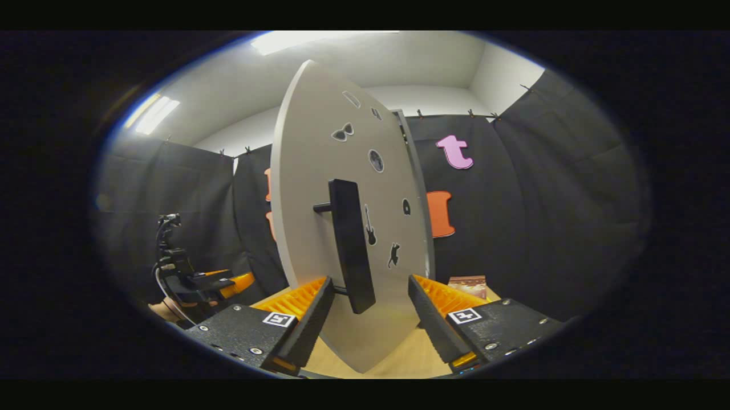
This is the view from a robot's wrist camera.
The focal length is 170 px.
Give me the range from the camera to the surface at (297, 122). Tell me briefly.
I'd estimate 14.2 centimeters.
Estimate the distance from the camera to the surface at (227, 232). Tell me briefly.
Maybe 95.0 centimeters.
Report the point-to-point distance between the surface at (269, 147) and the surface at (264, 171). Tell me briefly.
The distance is about 24.3 centimeters.
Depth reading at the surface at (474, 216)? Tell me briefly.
Roughly 82.1 centimeters.
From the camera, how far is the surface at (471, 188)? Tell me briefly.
Roughly 83.0 centimeters.
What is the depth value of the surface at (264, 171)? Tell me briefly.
I'd estimate 106.8 centimeters.
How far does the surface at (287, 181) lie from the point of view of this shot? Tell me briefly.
The depth is 13.2 centimeters.
